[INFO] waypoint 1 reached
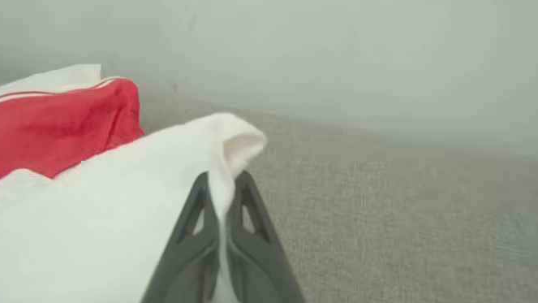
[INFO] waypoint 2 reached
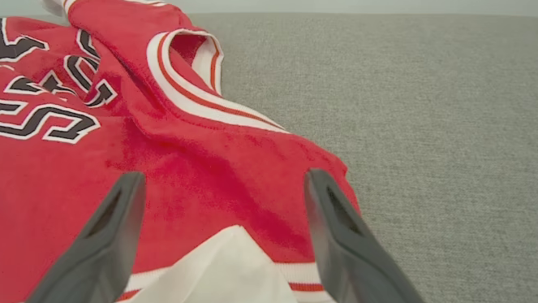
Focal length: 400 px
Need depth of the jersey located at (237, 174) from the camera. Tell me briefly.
About 19.1 centimetres.
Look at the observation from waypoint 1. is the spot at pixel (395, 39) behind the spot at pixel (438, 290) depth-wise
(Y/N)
Y
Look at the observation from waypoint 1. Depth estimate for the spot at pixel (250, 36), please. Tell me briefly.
Roughly 43.7 centimetres.
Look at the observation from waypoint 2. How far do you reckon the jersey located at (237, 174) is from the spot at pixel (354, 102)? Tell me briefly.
Roughly 11.3 centimetres.
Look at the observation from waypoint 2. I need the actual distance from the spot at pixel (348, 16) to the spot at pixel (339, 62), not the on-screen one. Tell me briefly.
10.9 centimetres or so.
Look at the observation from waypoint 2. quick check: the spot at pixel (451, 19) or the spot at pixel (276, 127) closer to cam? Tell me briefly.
The closer one is the spot at pixel (276, 127).
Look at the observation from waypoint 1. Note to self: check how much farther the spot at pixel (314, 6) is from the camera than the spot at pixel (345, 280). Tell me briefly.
Estimated 19.8 centimetres.
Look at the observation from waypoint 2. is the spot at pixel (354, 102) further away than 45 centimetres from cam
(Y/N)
N
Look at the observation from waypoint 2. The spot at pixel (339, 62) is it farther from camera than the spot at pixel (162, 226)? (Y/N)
Y
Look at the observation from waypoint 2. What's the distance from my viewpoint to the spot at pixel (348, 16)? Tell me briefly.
Around 39.3 centimetres.
